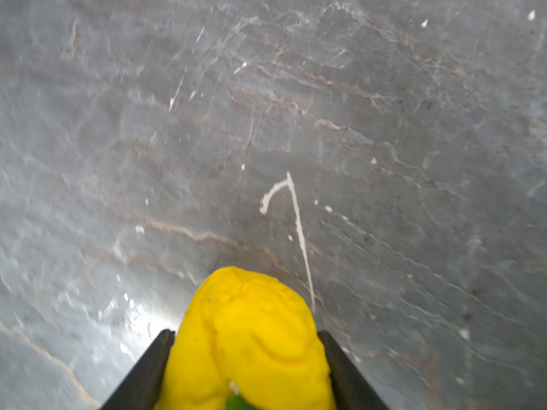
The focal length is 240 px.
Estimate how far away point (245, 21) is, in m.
0.135
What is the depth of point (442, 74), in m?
0.129
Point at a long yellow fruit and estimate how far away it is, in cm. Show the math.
Position in the image: (248, 344)
Opposite edges: (174, 343), (320, 343)
Size in pixels = 320 - 174 = 146 px
Physical size: about 4.5 cm
Depth = focal length * physical size / size in pixels = 240 * 4.5 / 146 = 7.4 cm
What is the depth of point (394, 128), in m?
0.129
